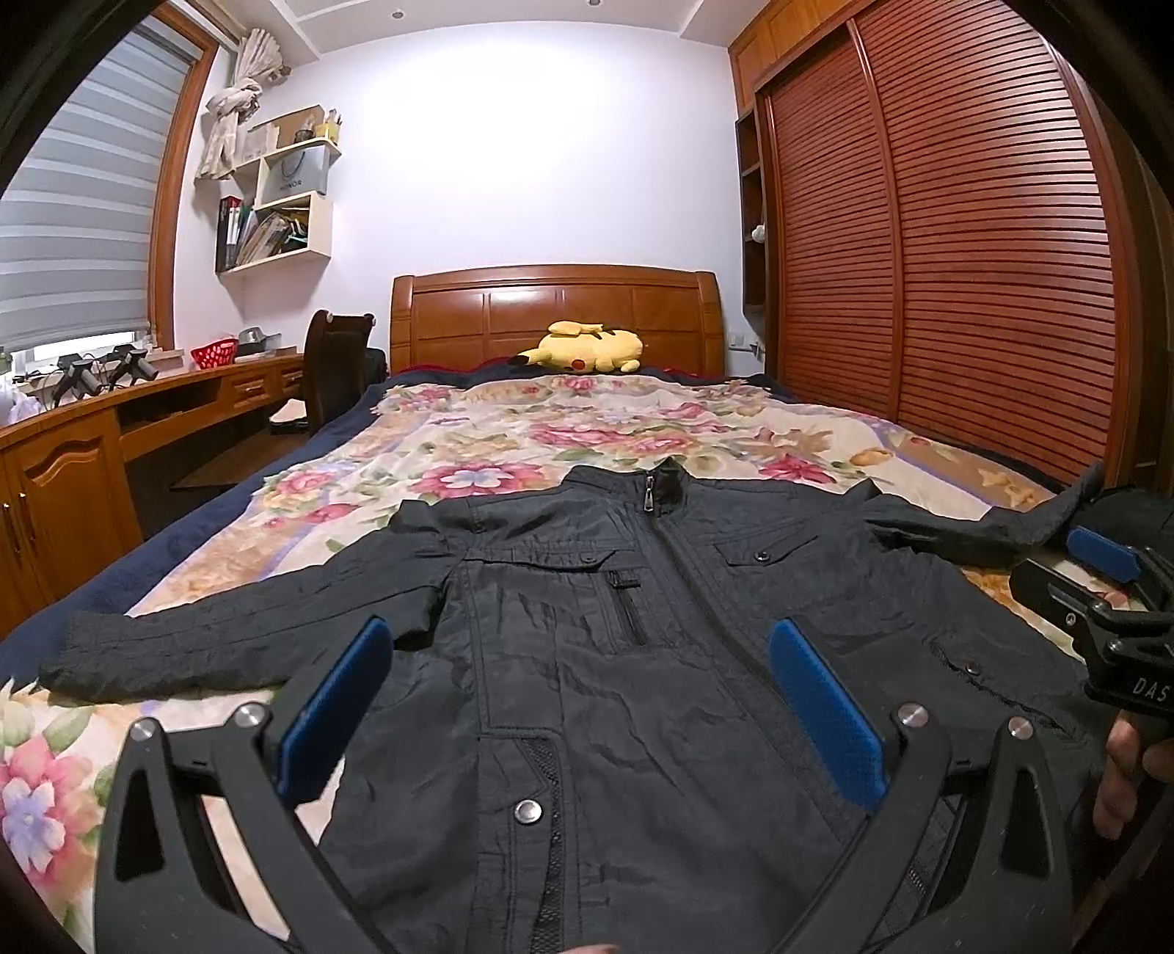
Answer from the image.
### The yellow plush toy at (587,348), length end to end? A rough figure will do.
I'd put the yellow plush toy at (587,348) at 0.4 m.

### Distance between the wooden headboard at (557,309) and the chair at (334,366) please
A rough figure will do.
Best guess: 1.0 m.

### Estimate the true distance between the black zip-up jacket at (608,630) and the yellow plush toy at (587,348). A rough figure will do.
About 1.5 m apart.

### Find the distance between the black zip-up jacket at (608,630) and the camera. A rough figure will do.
The depth is 0.3 m.

